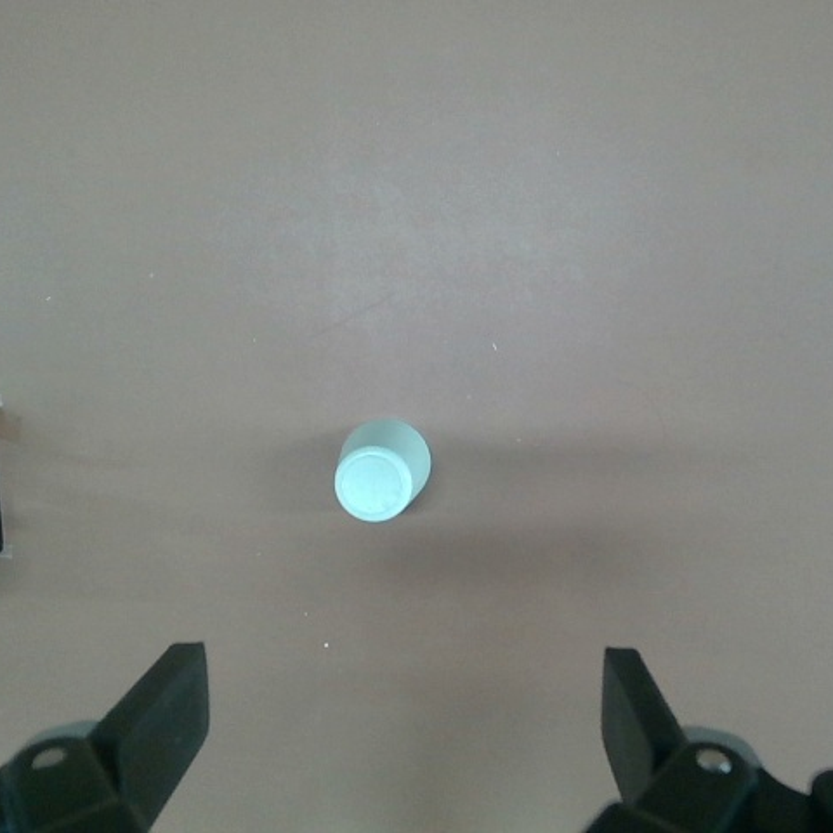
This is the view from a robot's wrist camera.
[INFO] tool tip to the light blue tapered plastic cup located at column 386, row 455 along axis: 31.5 cm
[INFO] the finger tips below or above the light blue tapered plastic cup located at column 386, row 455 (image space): below
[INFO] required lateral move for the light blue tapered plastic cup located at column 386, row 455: left
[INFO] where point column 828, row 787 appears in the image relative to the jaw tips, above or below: below
